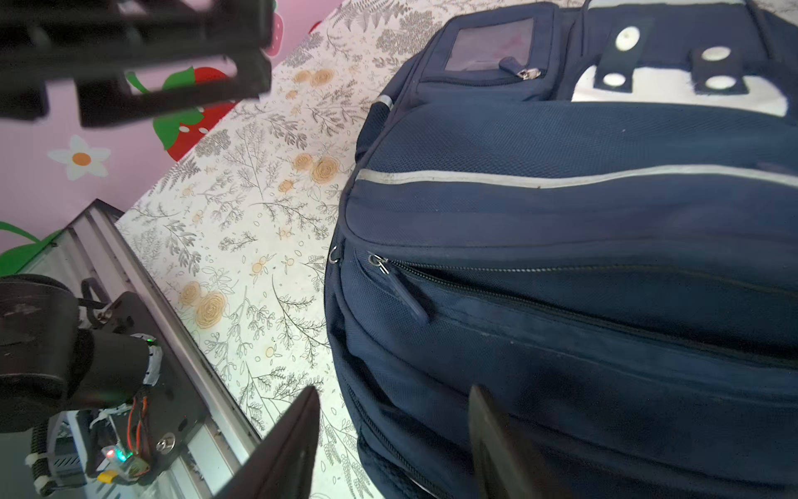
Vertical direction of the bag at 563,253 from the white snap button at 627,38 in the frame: down
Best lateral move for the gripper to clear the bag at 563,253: left.
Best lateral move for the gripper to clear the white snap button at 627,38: left.
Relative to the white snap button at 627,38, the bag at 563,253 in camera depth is closer.
